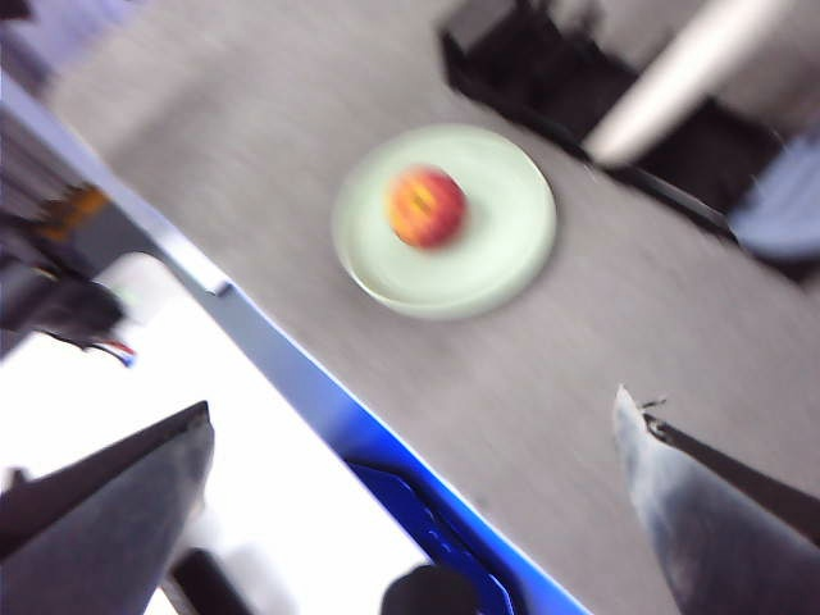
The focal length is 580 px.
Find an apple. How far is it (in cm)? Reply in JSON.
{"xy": [426, 206], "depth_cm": 49.4}
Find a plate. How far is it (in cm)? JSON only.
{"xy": [506, 244], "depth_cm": 53.7}
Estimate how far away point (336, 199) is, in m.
0.596
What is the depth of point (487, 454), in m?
0.466
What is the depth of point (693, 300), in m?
0.485
